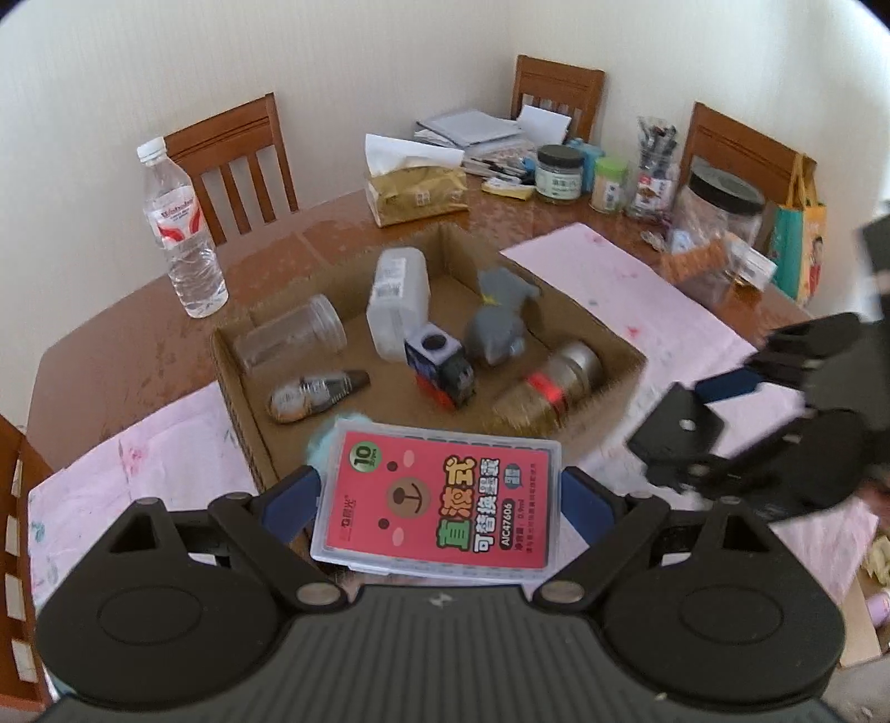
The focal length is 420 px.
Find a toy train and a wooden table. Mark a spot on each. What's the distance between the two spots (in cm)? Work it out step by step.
Toy train: pixel (439, 366), depth ≈ 27.8 cm
Wooden table: pixel (128, 345), depth ≈ 41.8 cm
Gap across the image ≈ 39.7 cm
Depth gap = 41.8 - 27.8 = 14.0 cm
Straight-line distance = sqrt(gap across the image^2 + depth gap^2) = sqrt(39.7^2 + 14.0^2) = 42.1 cm
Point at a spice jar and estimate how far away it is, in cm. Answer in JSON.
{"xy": [550, 383], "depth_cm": 26.8}
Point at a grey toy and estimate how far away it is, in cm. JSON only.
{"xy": [494, 322], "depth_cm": 30.1}
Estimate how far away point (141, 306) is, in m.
0.471
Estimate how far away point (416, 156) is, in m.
0.478
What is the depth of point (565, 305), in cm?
30.1
